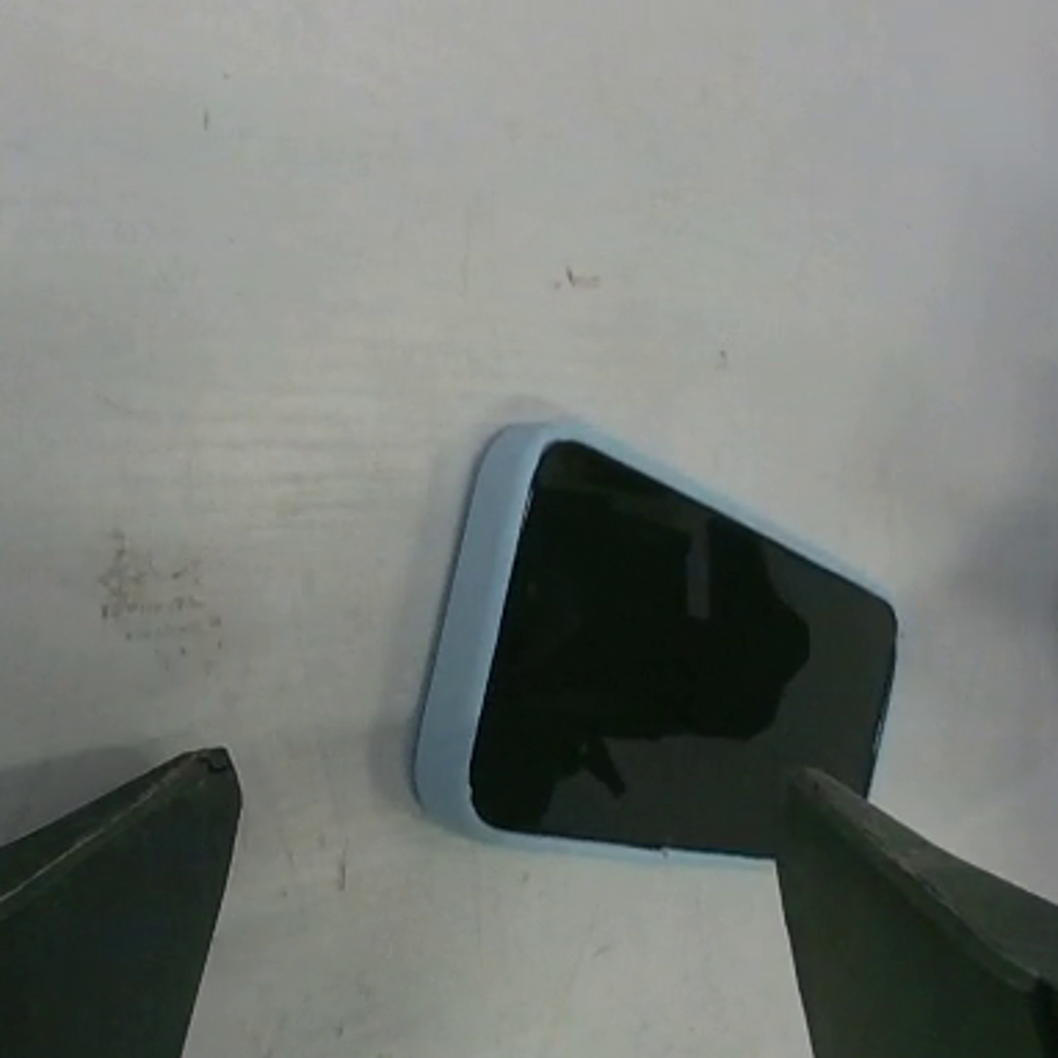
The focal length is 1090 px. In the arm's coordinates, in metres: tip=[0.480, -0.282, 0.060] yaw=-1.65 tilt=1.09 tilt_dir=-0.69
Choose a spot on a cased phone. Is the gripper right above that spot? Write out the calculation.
Cased phone: pixel (667, 653)
Going straight down, the gripper lands at: (331, 754)
Error right in the image: about 0.072 m
Error up in the image: about 0.014 m
Image right, in the arm's axes = (cos(yaw), sin(yaw)) = (cos(-1.65), sin(-1.65)) = (-0.079, -0.997)
Image up, in the arm's axes = (-sin(yaw), cos(yaw)) = (0.997, -0.079)
Move = error right * image right + error up * image up = 0.072 * (-0.079, -0.997) + 0.014 * (0.997, -0.079) = (0.008, -0.073) m
Goal = tip + move = (0.480, -0.282) + (0.008, -0.073) = (0.488, -0.355) m
Distance to move = sqrt(0.008^2 + (-0.073)^2) = 0.073 m
Lined up (within 0.02 m)? 0.073 >= 0.02, so no
